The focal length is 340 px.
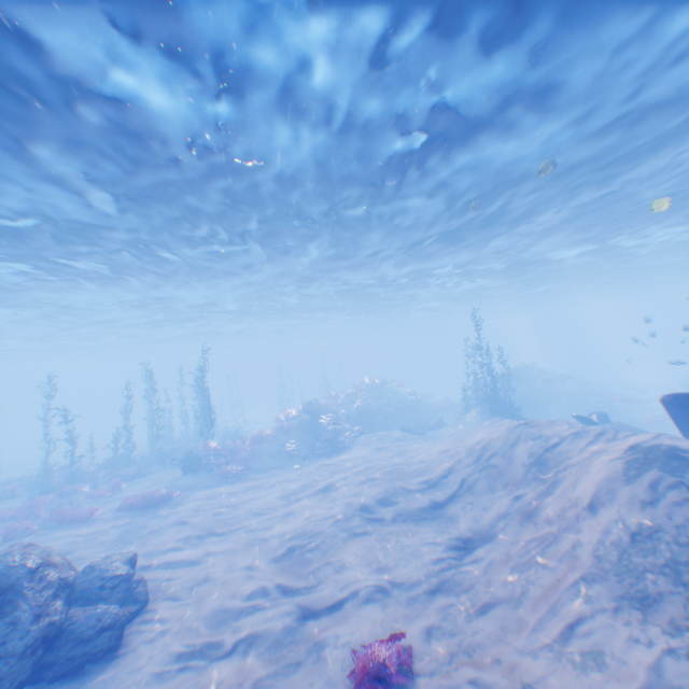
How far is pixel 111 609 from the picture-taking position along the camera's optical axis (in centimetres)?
768

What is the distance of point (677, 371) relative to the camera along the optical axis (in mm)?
57656

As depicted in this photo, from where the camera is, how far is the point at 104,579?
8.58 meters

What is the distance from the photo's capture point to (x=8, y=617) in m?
6.56

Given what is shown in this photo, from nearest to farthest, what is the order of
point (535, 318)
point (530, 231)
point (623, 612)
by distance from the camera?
point (623, 612), point (530, 231), point (535, 318)

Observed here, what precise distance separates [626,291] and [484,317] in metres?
19.5

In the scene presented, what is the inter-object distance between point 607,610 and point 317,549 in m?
7.06

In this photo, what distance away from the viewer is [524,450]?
1062 centimetres

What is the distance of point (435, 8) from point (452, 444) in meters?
14.9

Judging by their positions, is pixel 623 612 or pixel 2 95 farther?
pixel 2 95

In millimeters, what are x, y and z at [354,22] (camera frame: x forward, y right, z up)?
(7234, 215, 6771)

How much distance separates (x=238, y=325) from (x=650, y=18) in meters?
41.4

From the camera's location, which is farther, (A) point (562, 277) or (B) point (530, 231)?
(A) point (562, 277)

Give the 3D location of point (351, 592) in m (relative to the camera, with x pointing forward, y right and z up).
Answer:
(7.91, 0.16, -5.70)

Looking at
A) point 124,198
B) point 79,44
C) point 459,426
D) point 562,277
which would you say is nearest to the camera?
point 79,44

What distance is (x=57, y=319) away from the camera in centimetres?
3044

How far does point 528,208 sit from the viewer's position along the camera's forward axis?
17359mm

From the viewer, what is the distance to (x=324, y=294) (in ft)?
103

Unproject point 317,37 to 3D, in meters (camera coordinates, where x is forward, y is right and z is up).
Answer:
(7.47, -0.60, 6.67)

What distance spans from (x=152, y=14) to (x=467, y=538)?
13829 millimetres

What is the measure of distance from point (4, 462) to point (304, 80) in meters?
45.9

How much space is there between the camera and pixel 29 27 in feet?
22.0
